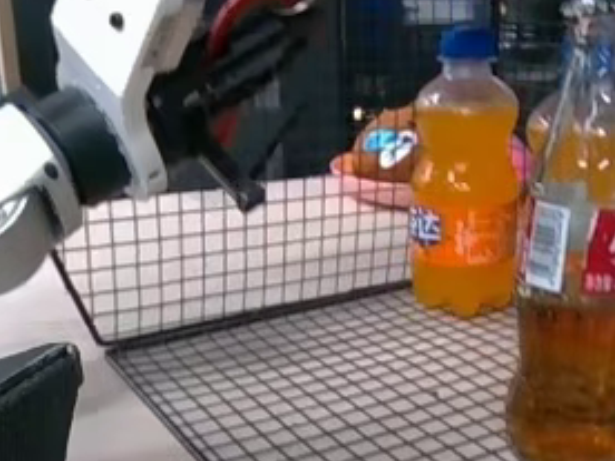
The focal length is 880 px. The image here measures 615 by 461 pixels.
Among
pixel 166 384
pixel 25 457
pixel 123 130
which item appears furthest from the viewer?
pixel 166 384

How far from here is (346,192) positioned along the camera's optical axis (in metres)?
0.772

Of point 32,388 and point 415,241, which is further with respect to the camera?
point 415,241

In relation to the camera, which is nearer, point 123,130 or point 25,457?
point 25,457

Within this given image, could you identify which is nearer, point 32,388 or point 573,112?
point 32,388

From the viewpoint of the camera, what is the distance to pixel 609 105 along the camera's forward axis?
322 millimetres

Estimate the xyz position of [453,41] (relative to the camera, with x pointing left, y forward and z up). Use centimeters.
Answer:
(-8.0, 48.8, 10.3)

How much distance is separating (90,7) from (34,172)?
62 mm

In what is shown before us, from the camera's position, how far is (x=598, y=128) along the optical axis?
1.055 feet

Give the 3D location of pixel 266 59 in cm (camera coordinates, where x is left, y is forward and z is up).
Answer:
(1.6, 34.8, 6.7)

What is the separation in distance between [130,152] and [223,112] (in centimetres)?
4.3

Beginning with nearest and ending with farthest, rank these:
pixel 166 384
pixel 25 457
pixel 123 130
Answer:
pixel 25 457
pixel 123 130
pixel 166 384

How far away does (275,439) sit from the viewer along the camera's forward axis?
368 mm

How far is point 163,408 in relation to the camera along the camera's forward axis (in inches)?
15.54

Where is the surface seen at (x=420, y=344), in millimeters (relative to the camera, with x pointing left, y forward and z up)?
(-60, 466, -61)

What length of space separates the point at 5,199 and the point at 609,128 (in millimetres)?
218

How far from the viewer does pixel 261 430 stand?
1.234 feet

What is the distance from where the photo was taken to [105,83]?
1.030ft

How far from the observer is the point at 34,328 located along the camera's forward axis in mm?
505

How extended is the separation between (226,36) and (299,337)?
0.650 ft

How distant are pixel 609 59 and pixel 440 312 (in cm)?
21.7

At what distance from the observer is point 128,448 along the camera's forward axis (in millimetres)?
361

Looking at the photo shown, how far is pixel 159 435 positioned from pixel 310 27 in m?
0.182
